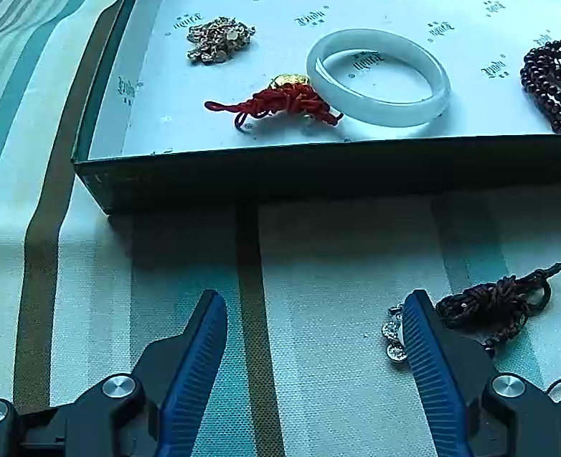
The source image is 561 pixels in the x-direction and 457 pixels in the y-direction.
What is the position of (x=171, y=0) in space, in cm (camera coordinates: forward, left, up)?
(25.0, 7.3, 14.4)

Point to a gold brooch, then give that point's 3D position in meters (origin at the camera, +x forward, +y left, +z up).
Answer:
(222, 38), at (0.213, 0.032, 0.098)

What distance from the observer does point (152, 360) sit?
0.283 ft

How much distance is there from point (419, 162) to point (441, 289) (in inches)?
1.85

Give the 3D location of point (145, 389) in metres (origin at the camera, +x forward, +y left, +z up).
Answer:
(0.078, 0.026, -0.031)

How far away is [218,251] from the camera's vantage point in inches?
6.43

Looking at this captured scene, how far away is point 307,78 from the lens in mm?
199

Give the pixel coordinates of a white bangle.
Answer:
(379, 77)

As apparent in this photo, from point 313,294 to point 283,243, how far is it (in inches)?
0.92

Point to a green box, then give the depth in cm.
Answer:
[387,169], 15.4 cm

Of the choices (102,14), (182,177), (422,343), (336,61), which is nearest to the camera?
(422,343)

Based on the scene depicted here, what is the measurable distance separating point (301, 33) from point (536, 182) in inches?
5.76

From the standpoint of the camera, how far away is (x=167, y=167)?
145 mm

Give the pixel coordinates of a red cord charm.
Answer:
(276, 105)

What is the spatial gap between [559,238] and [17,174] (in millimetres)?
248

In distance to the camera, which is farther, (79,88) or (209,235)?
(79,88)

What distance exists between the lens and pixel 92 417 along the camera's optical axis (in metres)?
0.07

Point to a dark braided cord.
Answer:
[496, 299]

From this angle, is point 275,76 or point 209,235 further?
point 275,76

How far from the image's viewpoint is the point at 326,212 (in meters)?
0.17

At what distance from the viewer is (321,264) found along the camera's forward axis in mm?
159

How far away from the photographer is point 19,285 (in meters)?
0.16
